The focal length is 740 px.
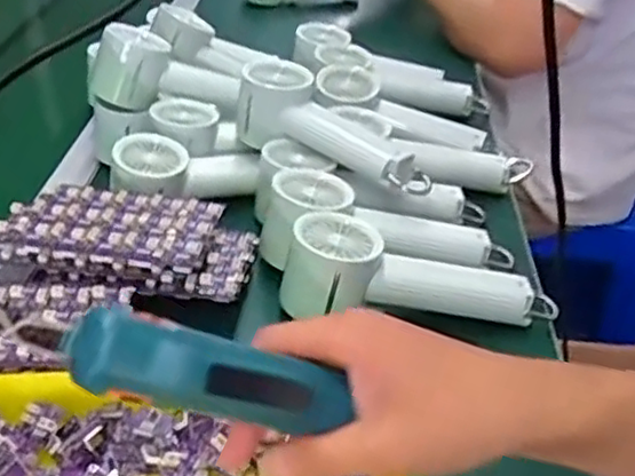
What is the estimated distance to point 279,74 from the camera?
65.0cm

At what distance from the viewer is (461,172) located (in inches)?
27.07

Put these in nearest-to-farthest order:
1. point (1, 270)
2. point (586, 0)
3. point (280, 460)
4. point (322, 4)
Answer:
point (280, 460) → point (1, 270) → point (586, 0) → point (322, 4)

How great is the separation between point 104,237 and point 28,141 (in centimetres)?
99.2

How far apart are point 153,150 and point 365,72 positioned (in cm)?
25.2

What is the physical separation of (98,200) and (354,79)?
0.30 metres

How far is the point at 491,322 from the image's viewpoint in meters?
0.54

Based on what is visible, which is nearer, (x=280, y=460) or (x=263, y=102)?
(x=280, y=460)

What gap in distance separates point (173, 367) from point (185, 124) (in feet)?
1.32

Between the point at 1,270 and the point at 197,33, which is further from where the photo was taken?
the point at 197,33

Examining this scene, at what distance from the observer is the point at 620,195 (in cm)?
109.1

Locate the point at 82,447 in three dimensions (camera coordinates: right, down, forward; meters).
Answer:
(-0.135, 0.121, 0.413)

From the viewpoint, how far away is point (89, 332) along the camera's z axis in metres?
0.28

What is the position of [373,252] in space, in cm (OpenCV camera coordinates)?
(3.8, 1.0, 51.5)

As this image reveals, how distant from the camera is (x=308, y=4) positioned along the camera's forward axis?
45.01 inches

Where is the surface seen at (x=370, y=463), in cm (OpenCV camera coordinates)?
(2.3, 10.0, 32.8)

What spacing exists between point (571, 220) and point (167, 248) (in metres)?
0.75

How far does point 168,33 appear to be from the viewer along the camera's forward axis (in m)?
0.75

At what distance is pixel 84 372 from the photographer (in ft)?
0.92

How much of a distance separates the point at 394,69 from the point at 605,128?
0.35 metres

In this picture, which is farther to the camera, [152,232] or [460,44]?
[460,44]

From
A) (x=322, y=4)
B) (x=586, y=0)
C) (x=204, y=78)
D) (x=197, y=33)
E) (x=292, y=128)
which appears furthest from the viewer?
(x=322, y=4)

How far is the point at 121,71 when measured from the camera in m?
0.68
